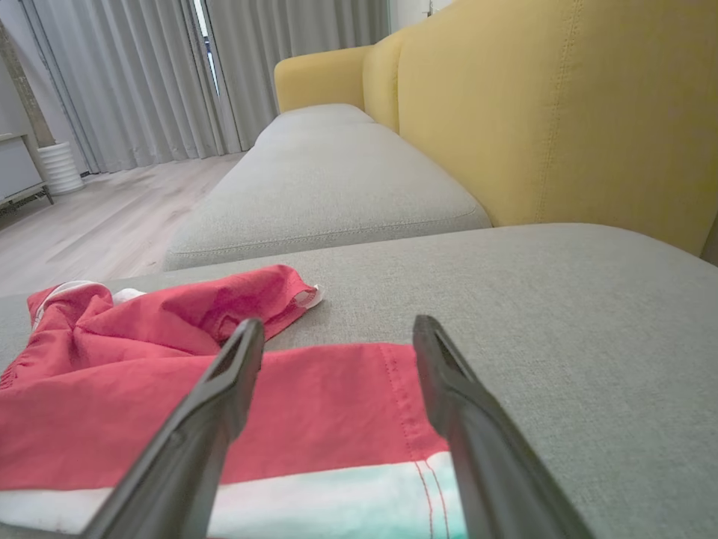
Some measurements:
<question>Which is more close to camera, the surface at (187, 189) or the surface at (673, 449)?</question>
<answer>The surface at (673, 449) is in front.</answer>
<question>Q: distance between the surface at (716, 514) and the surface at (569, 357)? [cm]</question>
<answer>They're about 10.0 cm apart.</answer>
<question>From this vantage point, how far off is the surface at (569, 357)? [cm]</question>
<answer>Looks like 23.4 cm.</answer>
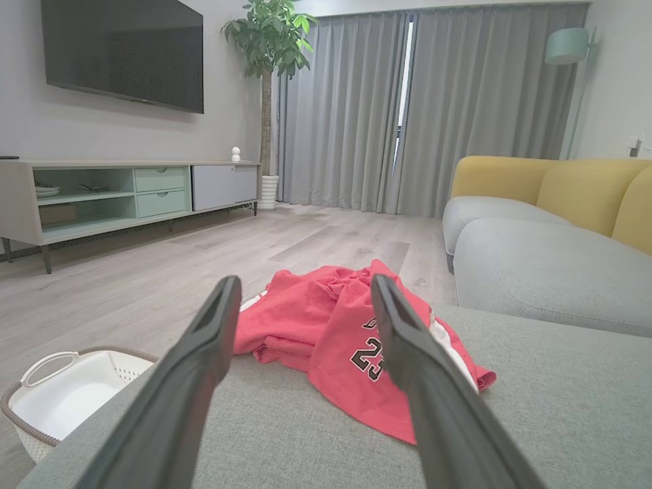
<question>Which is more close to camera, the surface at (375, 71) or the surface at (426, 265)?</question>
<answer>The surface at (426, 265) is in front.</answer>
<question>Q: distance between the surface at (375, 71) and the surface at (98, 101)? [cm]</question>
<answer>They're about 267.9 cm apart.</answer>
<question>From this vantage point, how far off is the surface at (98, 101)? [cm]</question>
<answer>Looks like 186.9 cm.</answer>
